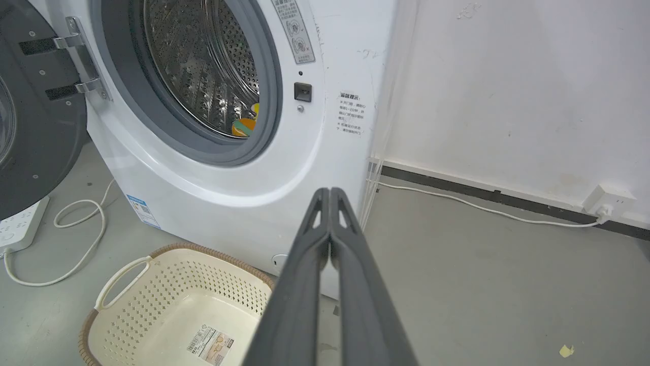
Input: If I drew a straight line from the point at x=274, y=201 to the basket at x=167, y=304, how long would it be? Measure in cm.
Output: About 38.3 centimetres.
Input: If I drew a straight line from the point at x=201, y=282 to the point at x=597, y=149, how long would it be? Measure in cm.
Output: About 110.6 centimetres.
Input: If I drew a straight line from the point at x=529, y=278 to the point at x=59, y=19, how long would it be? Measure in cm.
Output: About 115.2 centimetres.
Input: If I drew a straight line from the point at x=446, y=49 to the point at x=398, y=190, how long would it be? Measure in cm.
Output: About 46.4 centimetres.
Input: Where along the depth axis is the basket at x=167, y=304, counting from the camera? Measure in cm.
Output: About 54.9 centimetres.
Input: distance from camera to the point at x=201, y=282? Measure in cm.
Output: About 57.5 centimetres.
